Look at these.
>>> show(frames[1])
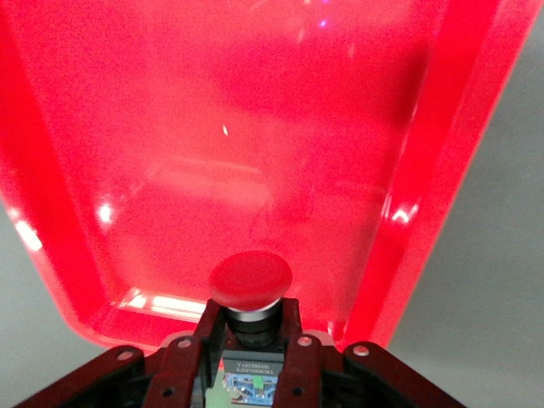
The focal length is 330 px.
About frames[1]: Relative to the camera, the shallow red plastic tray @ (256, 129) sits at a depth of 18.9 cm.
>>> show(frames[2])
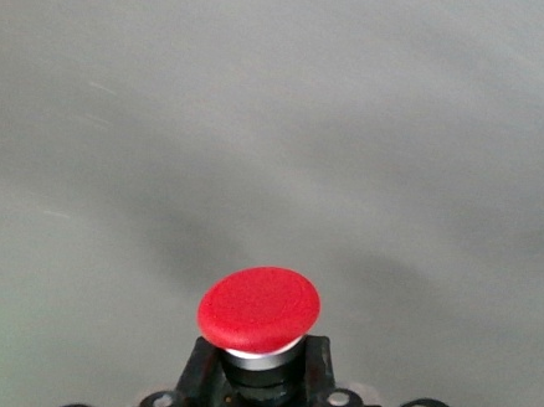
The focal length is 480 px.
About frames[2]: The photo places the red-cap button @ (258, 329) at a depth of 13.7 cm.
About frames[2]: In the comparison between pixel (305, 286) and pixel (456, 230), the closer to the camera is pixel (305, 286).
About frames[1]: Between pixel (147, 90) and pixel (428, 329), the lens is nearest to pixel (147, 90).
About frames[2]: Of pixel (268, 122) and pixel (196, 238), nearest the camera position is pixel (268, 122).
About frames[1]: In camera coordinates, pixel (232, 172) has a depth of 20.8 cm.
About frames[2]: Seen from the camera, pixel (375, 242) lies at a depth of 23.8 cm.
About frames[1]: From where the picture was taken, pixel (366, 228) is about 21.7 cm away.
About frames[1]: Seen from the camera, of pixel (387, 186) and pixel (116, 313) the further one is pixel (116, 313).
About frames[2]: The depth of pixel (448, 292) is 24.0 cm.
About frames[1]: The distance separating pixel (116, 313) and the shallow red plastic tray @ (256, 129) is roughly 23.1 cm.
